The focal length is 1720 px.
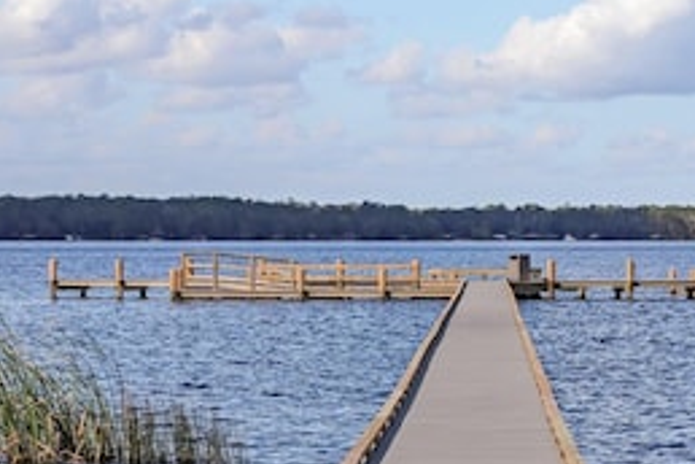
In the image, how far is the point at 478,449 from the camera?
1922 cm

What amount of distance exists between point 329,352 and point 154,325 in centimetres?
1250

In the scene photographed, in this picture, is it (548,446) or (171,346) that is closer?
(548,446)

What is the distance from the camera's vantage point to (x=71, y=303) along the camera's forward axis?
70.9 meters

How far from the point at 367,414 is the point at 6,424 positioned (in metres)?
9.82

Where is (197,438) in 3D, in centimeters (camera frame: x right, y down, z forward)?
(-224, 309, 2584)

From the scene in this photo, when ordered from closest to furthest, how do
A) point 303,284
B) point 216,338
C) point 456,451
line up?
point 456,451 < point 216,338 < point 303,284

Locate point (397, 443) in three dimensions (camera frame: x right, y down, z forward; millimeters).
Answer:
(575, 2442, 19758)

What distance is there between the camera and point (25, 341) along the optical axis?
156 feet

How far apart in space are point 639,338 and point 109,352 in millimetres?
16256

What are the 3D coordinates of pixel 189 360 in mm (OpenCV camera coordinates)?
(-3889, 3175, 42725)

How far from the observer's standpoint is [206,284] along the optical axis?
67.7m

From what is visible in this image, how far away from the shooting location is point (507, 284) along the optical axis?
63.5 m

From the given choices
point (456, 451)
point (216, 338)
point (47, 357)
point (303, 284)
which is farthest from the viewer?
point (303, 284)

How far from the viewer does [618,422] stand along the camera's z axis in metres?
30.0

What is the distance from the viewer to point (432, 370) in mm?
28934

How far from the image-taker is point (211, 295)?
67390 millimetres

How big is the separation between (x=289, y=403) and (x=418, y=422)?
37.4ft

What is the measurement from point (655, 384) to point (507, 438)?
57.4 ft

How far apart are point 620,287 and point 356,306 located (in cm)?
1074

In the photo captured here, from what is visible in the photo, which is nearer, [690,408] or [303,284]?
[690,408]

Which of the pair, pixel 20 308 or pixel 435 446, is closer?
pixel 435 446

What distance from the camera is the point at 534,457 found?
723 inches
